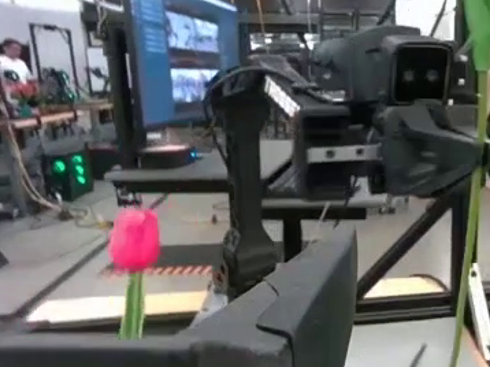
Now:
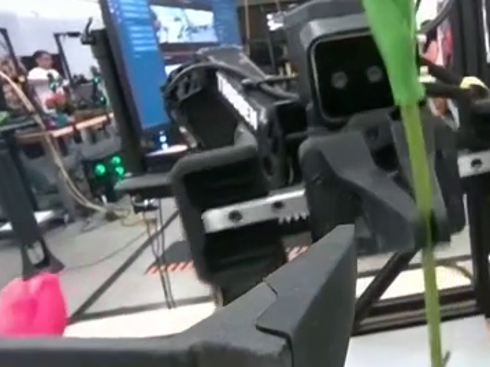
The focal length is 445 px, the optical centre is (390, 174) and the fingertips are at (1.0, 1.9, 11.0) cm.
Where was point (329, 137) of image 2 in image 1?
[403, 107]
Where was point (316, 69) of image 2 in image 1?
[396, 65]
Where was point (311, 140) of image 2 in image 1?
[390, 108]
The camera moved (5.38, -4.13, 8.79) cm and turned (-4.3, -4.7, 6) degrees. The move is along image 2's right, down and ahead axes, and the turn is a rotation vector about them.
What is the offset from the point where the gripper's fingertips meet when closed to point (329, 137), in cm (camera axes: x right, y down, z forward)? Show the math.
In image 1: (403, 107)
Lens distortion: small
Corrected for the turn = (403, 107) rotated by (4.3, 4.7, -6) degrees = (431, 69)
Shift in x = 431 − 329 = 102 px
Pixels from centre = 431 − 390 = 41 px
Depth = (focal length × move right − pixels from centre × move ahead) / shift = (445 × 5.38 − 41 × 8.79) / 102 = (2394.1 − 360.39) / 102 = 2033.71 / 102 = 19.9 cm
Right of the camera = (x − centre x) × depth / focal length = (329 − 390) × 19.9 / 445 = -2.7 cm
Down from the camera = (y − centre y) × depth / focal length = (137 − 174) × 19.9 / 445 = -1.7 cm
Offset = (right, down, depth) − fingertips = (-2.7, -1.7, 19.9) − (1.0, 1.9, 11.0) = (-3.7, -3.6, 8.9) cm
Between the fingers? no
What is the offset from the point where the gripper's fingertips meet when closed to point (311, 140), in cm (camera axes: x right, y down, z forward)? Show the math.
In image 1: (390, 108)
Lens distortion: small
Corrected for the turn = (390, 108) rotated by (4.3, 4.7, -6) degrees = (418, 72)
Shift in x = 418 − 311 = 107 px
Pixels from centre = 418 − 390 = 28 px
Depth = (focal length × move right − pixels from centre × move ahead) / shift = (445 × 5.38 − 28 × 8.79) / 107 = (2394.1 − 246.12) / 107 = 2147.98 / 107 = 20.1 cm
Right of the camera = (x − centre x) × depth / focal length = (311 − 390) × 20.1 / 445 = -3.6 cm
Down from the camera = (y − centre y) × depth / focal length = (140 − 174) × 20.1 / 445 = -1.5 cm
Offset = (right, down, depth) − fingertips = (-3.6, -1.5, 20.1) − (1.0, 1.9, 11.0) = (-4.6, -3.4, 9.1) cm
Between the fingers? no
